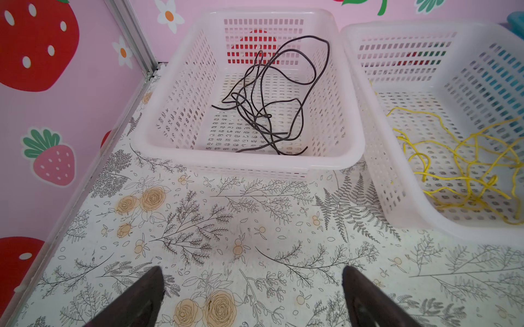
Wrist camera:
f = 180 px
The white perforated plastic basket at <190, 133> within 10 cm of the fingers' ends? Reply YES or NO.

NO

